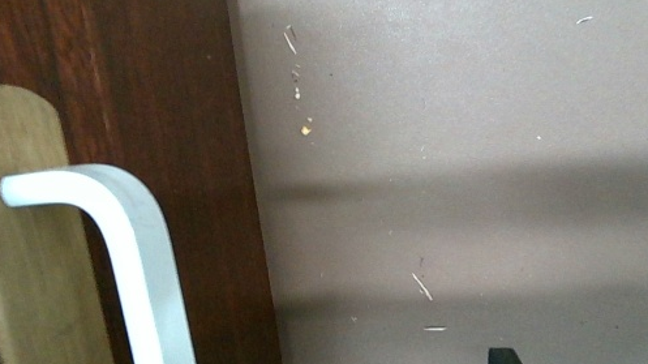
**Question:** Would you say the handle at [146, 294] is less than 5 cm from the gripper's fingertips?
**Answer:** No

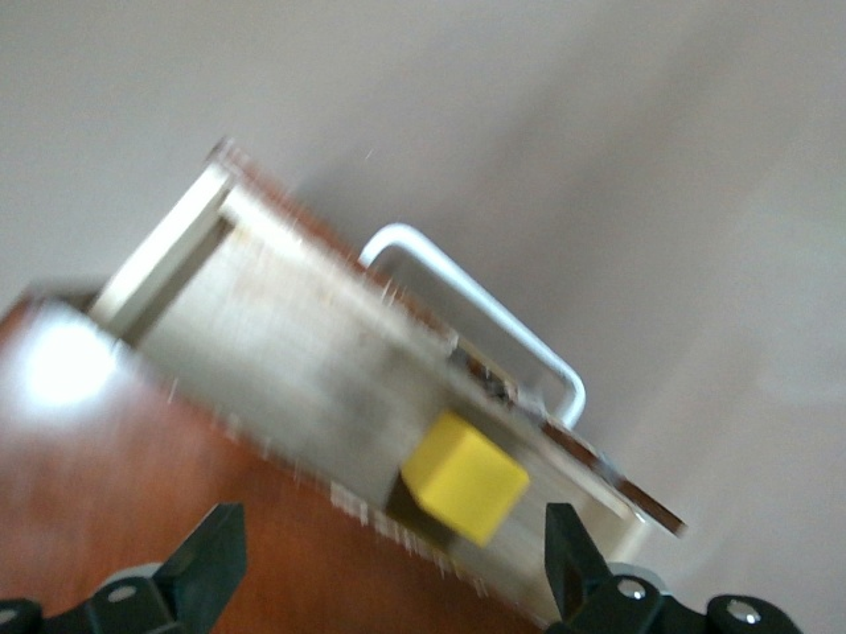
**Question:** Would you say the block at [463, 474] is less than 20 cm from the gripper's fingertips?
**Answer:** Yes

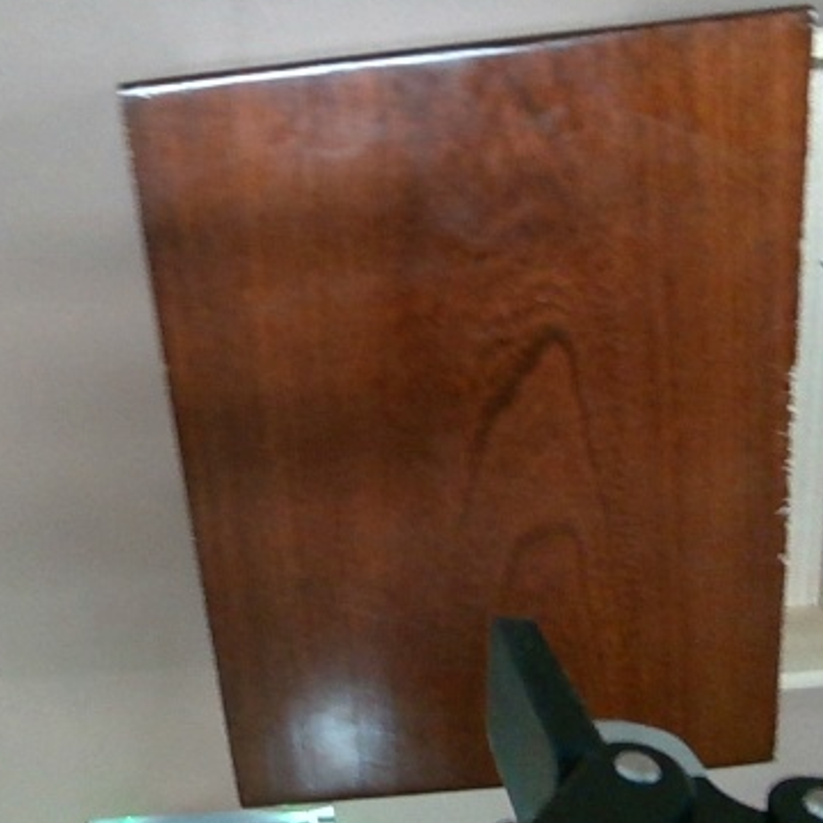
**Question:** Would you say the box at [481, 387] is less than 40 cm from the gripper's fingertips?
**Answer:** Yes

